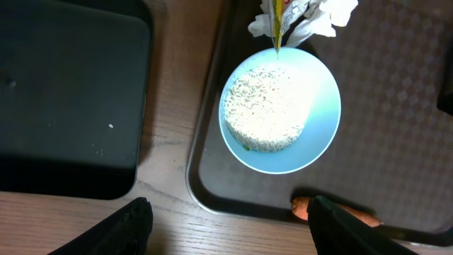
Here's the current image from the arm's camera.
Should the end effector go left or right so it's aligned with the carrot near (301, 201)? right
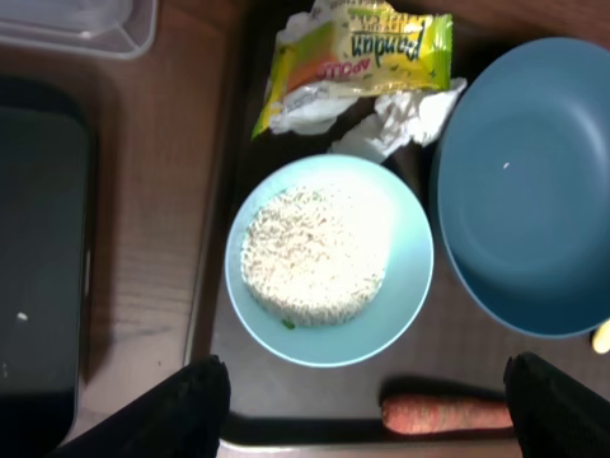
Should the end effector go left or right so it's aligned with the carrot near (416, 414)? right
